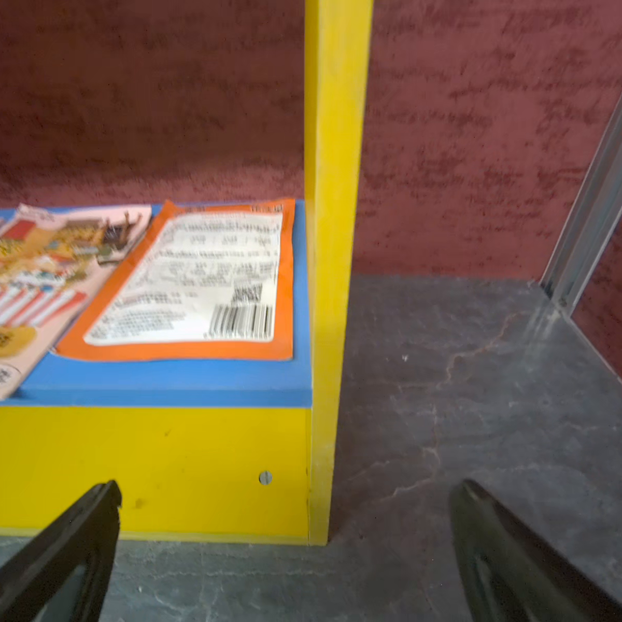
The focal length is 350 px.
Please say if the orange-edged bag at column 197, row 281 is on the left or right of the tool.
left

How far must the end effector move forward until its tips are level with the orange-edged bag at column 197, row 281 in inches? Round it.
5 inches

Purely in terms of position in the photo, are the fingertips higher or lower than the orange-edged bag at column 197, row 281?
lower

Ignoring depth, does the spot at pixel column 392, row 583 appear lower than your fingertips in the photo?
yes

